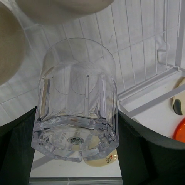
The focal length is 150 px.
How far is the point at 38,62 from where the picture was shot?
10.12 inches

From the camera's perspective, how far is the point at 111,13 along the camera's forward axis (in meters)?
0.272

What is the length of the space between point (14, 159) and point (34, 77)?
0.651 ft

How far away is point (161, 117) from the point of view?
1.574 feet

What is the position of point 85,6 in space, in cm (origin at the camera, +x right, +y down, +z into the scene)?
(-0.5, -5.4, 9.5)

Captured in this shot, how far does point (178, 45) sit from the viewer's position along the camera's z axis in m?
0.335

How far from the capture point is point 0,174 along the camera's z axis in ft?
0.241

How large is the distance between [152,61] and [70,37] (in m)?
0.208

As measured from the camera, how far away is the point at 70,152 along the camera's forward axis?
0.113 m

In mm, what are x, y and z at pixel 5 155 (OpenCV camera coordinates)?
(-47, 34, 78)

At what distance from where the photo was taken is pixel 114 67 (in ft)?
1.044

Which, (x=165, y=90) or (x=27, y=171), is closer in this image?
(x=27, y=171)

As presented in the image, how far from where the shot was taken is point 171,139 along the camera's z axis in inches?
3.04

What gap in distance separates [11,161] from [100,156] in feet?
0.209

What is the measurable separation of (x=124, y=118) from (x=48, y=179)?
385 millimetres

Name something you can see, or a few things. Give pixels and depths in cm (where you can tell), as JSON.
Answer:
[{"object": "clear glass", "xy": [77, 104]}, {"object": "dish rack", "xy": [141, 50], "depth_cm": 33.5}]

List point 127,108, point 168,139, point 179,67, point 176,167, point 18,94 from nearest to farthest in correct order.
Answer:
point 176,167
point 168,139
point 18,94
point 179,67
point 127,108
